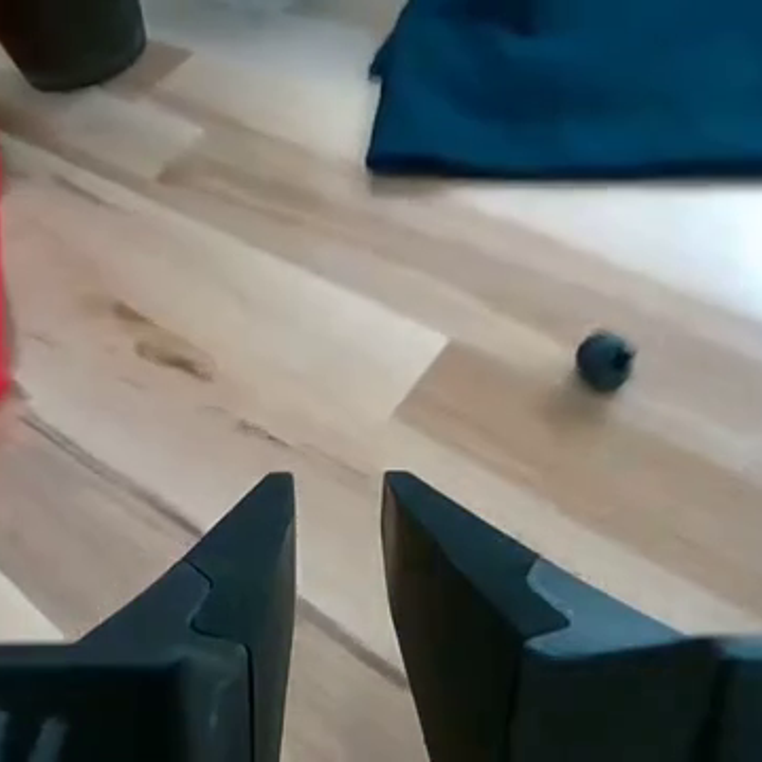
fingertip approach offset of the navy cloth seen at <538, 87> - 0.19 meters.
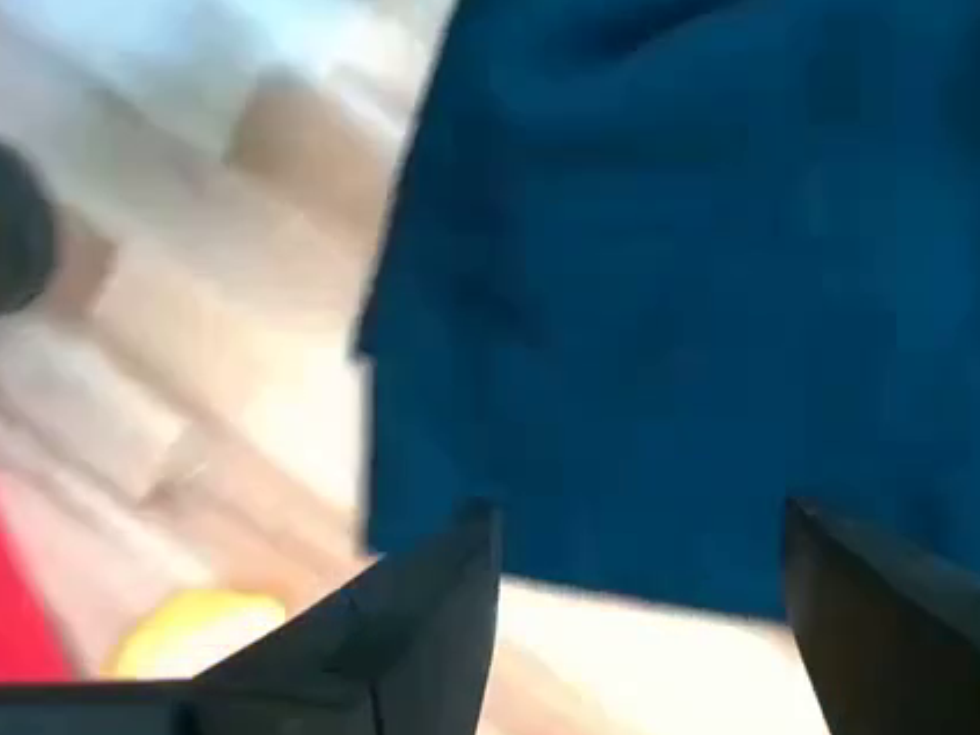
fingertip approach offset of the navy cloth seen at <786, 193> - 0.12 meters.
